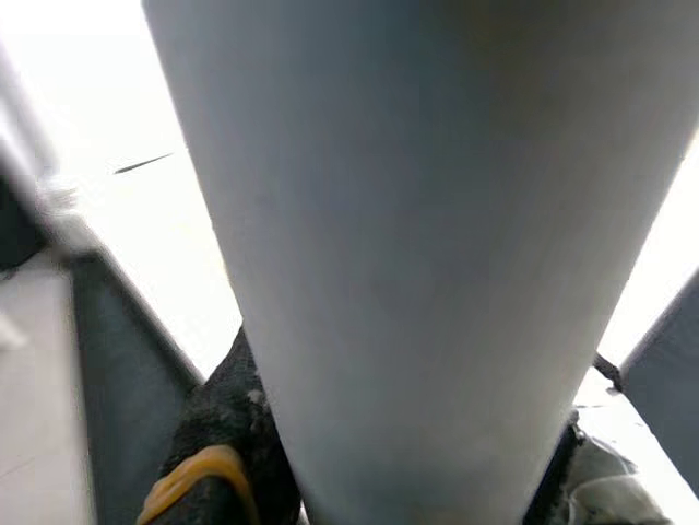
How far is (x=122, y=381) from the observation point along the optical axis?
22.4cm

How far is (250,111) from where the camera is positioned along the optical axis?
0.142 feet

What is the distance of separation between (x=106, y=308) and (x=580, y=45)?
0.928ft

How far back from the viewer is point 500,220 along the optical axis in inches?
1.65

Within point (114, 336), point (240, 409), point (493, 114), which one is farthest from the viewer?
point (114, 336)

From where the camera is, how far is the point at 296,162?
0.142 feet

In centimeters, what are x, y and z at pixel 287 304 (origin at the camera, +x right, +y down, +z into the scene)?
(-0.7, 0.6, 5.3)

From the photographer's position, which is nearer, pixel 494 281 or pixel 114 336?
pixel 494 281

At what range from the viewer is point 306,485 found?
6.1 cm

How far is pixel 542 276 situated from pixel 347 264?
0.02 m

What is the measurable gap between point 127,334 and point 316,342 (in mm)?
231

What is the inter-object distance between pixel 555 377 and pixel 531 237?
0.02 metres

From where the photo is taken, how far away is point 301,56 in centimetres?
4.0

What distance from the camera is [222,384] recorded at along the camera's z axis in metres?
0.07

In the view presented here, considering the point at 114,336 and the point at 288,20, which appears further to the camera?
the point at 114,336

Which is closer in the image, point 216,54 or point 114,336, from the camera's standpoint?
point 216,54

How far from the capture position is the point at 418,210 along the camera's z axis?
42 mm

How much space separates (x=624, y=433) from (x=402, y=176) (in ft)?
0.16

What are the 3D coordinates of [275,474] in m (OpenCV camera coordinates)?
(-0.010, 0.030, 0.060)

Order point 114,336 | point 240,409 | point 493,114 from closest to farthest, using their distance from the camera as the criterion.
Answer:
1. point 493,114
2. point 240,409
3. point 114,336

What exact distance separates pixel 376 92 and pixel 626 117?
0.90 inches

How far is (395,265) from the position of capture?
0.04 m

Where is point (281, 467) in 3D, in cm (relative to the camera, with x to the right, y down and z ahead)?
(-0.9, 3.0, 6.1)
